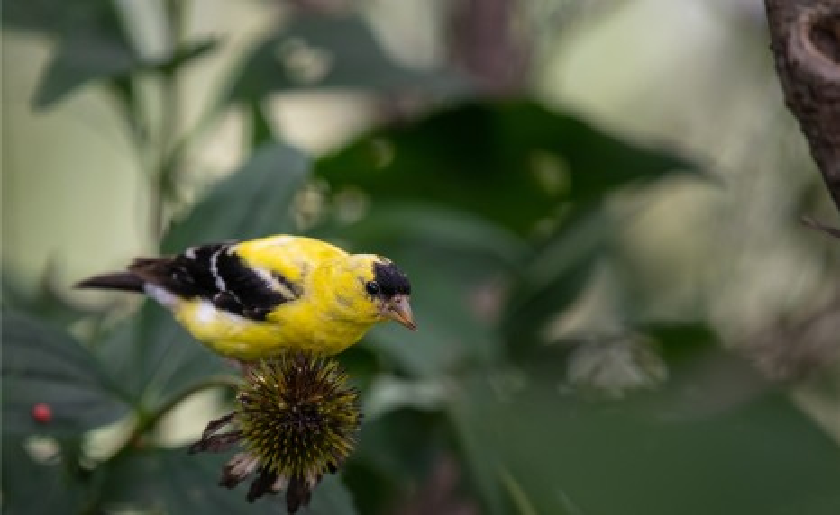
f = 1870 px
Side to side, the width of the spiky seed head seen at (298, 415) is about 1.6 inches.
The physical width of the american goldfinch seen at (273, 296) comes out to 1.6 inches.
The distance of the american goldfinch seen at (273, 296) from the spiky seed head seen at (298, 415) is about 2.9 inches.
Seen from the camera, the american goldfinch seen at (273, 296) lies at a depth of 25.9 inches.
